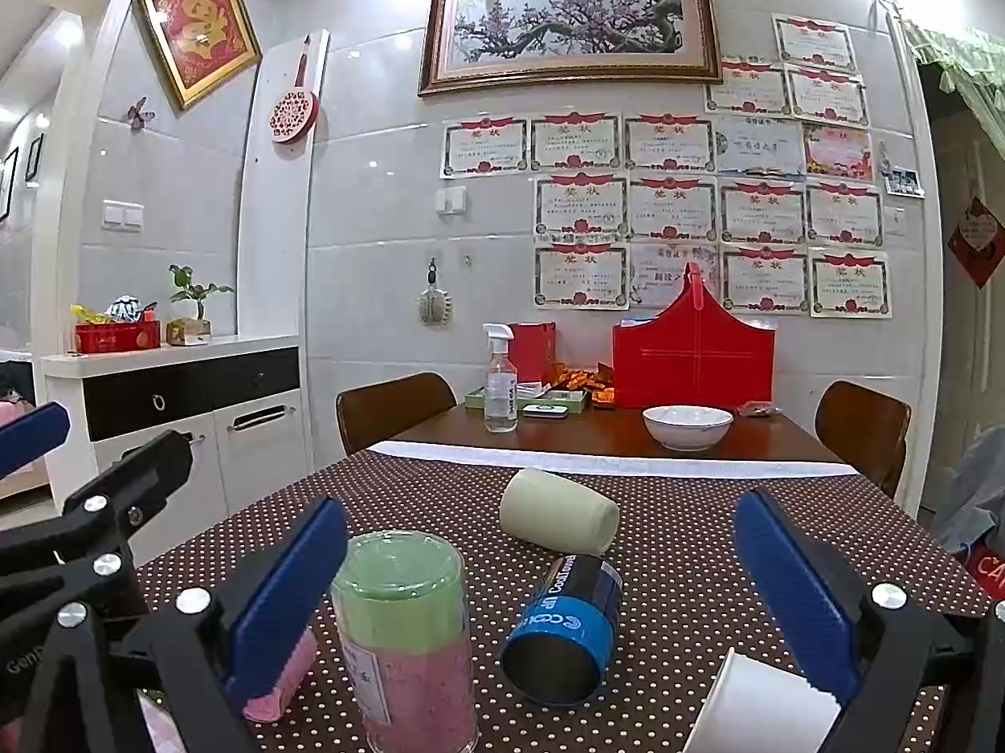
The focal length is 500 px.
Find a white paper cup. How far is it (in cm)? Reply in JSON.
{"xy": [549, 510], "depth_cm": 47.5}
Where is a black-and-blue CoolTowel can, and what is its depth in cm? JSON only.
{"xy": [558, 648], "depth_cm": 26.7}
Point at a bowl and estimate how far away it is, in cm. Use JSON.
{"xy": [683, 427], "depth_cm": 83.1}
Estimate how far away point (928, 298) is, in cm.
122.2
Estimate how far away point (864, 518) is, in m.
0.508
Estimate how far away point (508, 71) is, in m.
1.413
